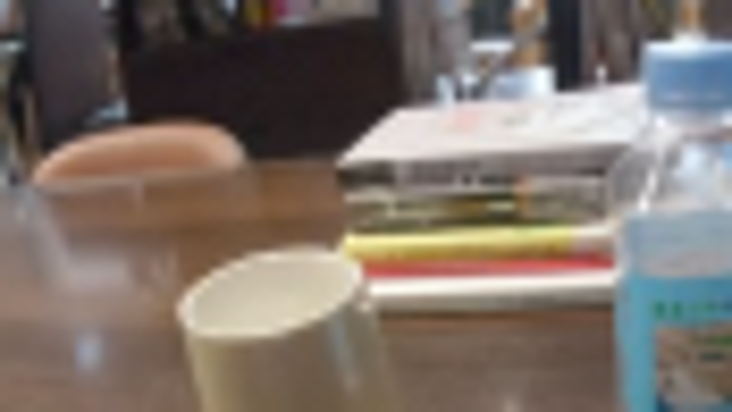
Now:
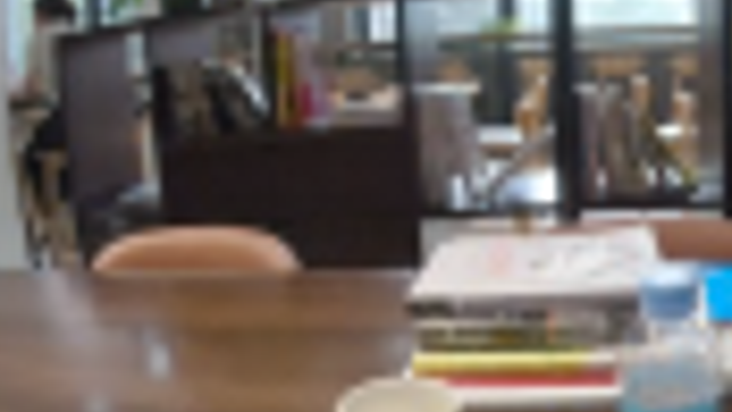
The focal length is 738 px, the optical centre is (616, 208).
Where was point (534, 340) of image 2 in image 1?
[502, 213]
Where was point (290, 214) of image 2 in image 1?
[260, 120]
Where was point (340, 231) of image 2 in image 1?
[309, 130]
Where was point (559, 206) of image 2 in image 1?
[552, 89]
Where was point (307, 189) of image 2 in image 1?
[280, 93]
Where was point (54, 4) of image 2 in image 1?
out of view
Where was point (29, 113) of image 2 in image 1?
[3, 49]
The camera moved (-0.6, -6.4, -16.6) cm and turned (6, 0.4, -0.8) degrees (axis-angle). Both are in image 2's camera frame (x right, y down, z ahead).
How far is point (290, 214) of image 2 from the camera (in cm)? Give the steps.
Same point in image 1: (260, 120)
Lens distortion: too large to triangulate
Estimated depth ≈ 174.6 cm
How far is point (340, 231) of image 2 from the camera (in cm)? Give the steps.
Same point in image 1: (309, 130)
Lens distortion: too large to triangulate
Estimated depth ≈ 176.7 cm
